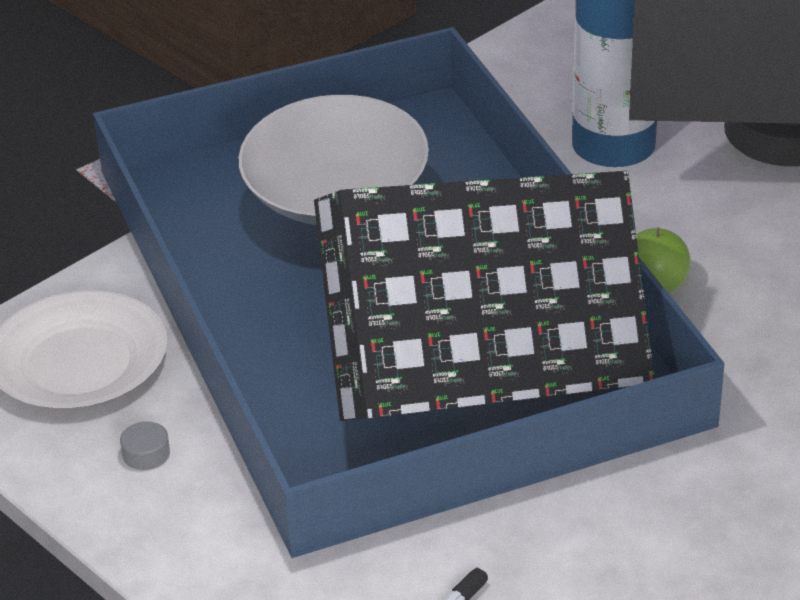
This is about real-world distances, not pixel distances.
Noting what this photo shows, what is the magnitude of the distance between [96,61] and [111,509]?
73.58 inches

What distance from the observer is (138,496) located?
174.6cm

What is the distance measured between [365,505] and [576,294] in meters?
0.263

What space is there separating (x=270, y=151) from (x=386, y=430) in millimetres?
356

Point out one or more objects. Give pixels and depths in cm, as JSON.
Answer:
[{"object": "box", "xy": [482, 291], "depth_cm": 171.4}, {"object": "bowl", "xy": [330, 151], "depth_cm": 202.7}]

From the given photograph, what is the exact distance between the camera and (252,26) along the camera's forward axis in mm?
3290

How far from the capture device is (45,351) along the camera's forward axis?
1893 millimetres

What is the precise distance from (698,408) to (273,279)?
1.468 feet

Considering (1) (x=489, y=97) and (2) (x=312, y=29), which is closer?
(1) (x=489, y=97)

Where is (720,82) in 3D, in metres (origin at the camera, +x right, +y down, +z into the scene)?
(0.304, -0.206, 1.920)

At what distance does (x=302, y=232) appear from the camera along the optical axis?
202.3cm

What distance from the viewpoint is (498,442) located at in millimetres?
1694

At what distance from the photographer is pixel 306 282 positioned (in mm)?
1961

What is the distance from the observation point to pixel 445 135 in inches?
84.51

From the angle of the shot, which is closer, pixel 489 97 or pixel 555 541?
pixel 555 541

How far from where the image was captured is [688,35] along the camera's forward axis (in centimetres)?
189.0

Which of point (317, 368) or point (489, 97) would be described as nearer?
point (317, 368)

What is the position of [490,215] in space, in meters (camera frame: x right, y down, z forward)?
(0.077, -0.072, 1.725)
